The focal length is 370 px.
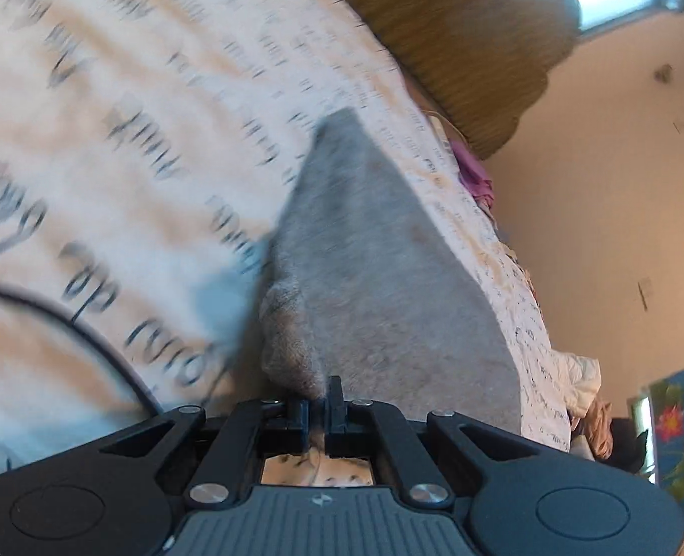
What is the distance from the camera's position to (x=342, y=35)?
0.459m

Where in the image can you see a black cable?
(74, 326)

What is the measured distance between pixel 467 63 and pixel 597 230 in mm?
1293

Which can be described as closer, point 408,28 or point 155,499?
point 155,499

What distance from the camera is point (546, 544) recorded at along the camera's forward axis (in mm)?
42

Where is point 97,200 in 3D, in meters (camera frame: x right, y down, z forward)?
(-0.080, -0.027, 0.102)

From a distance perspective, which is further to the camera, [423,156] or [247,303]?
[423,156]

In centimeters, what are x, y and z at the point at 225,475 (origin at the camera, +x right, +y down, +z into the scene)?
(-2.2, 3.8, 6.2)

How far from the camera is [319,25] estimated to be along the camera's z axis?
39.5 centimetres

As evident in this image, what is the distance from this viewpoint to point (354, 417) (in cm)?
10.6

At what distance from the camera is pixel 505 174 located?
209.9 cm

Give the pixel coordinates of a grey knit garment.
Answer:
(374, 272)

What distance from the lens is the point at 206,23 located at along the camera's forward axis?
191 millimetres

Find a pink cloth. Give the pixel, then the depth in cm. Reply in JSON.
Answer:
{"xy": [475, 171], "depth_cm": 103.0}

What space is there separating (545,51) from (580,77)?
53.3 cm

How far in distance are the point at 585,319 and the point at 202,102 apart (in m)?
2.277

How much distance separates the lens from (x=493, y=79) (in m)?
1.347

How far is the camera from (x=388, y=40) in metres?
1.017

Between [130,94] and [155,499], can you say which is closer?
[155,499]

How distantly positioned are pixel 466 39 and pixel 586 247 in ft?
4.627
